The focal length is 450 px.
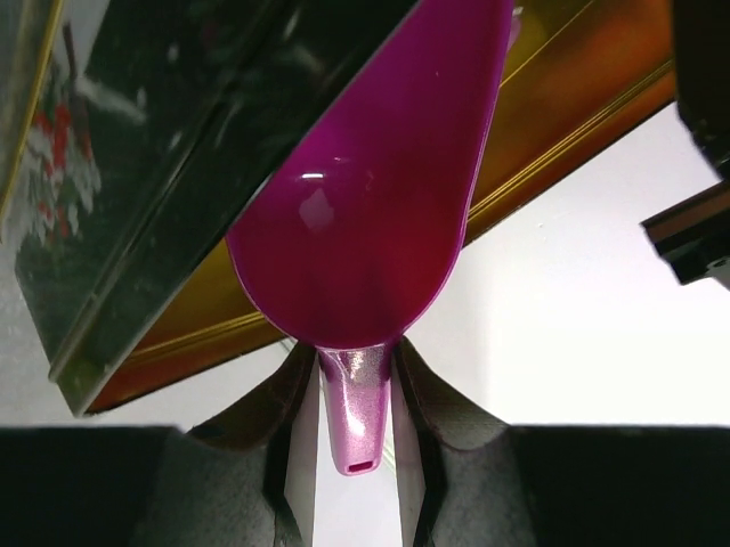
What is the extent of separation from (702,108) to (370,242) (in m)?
0.082

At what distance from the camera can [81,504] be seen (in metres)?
0.030

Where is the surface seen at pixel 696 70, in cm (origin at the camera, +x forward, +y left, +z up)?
(9.8, -7.4, 4.6)

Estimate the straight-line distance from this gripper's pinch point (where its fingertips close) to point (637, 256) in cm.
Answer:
51.4

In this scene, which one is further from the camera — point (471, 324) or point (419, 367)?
point (471, 324)

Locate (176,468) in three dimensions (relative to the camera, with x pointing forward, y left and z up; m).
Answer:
(0.038, 0.016, -0.017)

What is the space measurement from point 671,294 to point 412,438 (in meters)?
0.590

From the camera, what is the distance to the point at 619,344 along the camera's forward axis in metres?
0.601

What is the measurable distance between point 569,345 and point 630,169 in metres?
0.265

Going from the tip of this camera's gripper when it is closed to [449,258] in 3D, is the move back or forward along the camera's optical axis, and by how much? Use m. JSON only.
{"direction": "back", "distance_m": 0.026}

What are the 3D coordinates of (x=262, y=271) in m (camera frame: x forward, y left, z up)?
(0.119, 0.027, 0.001)

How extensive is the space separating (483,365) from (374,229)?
0.669m

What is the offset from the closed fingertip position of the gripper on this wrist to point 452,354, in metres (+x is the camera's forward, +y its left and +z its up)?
(0.617, -0.155, -0.117)

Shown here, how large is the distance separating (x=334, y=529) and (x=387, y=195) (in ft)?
2.854

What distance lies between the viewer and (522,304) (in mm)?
649

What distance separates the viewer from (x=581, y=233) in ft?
1.831

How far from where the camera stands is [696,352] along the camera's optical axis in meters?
0.552

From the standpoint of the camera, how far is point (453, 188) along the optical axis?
12.2 centimetres

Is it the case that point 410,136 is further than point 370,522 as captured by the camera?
No

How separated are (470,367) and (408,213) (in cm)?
68.0

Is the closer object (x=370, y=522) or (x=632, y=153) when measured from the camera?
(x=632, y=153)

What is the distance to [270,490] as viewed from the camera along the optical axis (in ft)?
0.196

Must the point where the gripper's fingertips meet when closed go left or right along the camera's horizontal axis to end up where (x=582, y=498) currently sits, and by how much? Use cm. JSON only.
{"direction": "right", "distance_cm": 1.7}

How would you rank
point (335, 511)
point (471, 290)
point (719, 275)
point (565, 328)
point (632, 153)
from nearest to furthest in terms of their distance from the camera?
point (719, 275) → point (632, 153) → point (565, 328) → point (471, 290) → point (335, 511)

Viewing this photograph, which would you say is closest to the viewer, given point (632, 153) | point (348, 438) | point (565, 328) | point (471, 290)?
point (348, 438)

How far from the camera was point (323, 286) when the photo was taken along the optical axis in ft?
0.393

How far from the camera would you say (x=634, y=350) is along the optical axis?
0.593m
